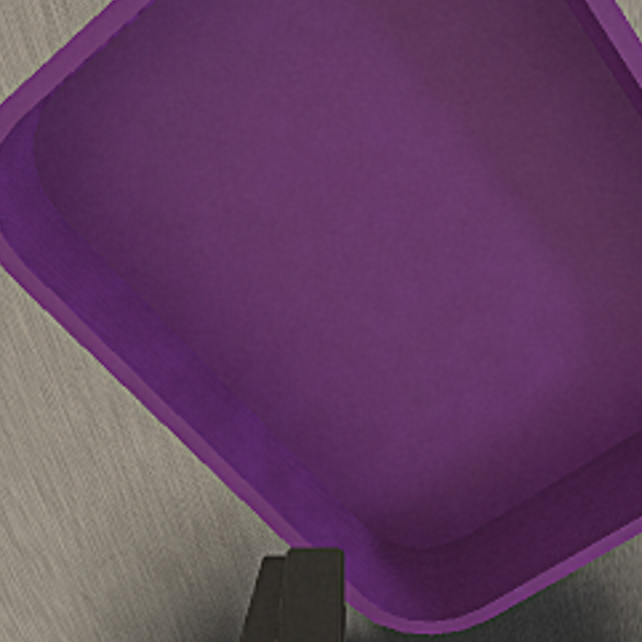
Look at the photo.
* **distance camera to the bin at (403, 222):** 38.1cm
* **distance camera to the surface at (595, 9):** 29.6cm
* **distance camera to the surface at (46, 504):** 45.0cm
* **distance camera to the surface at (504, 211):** 37.8cm
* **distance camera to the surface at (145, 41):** 35.3cm
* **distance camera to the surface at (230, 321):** 40.2cm
